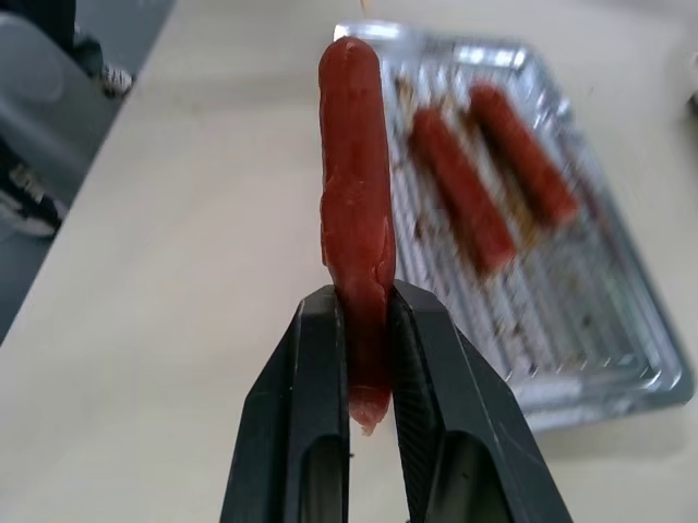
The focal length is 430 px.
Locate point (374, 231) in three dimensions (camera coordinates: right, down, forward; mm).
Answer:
(6, -6, 88)

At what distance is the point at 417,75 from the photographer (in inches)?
10.41

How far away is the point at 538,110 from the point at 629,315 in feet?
0.446

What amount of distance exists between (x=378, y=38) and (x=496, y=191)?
4.71 inches

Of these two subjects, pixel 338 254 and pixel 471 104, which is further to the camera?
pixel 471 104

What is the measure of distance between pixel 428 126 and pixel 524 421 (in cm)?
19.3

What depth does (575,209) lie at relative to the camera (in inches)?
8.60

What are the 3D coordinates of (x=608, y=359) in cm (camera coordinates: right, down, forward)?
(12.4, 4.5, 19.9)

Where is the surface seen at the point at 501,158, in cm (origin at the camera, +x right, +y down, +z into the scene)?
(8.7, -5.8, 23.6)

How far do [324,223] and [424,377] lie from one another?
4.1 centimetres

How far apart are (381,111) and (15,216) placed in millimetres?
1137

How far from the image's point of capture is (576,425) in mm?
180

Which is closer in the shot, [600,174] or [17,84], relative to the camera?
[600,174]

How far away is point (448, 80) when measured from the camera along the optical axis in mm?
269

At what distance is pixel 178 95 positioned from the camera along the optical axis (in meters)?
0.224

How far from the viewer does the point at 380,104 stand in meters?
0.101

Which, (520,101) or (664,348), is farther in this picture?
(520,101)

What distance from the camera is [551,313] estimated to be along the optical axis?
0.206 m

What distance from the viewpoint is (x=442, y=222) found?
0.218m

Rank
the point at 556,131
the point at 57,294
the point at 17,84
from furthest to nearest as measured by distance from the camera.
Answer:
the point at 17,84 → the point at 556,131 → the point at 57,294

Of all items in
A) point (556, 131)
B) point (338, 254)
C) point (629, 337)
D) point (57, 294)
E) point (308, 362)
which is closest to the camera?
point (308, 362)

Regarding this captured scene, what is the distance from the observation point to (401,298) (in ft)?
0.273

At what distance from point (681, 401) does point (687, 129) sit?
213 millimetres
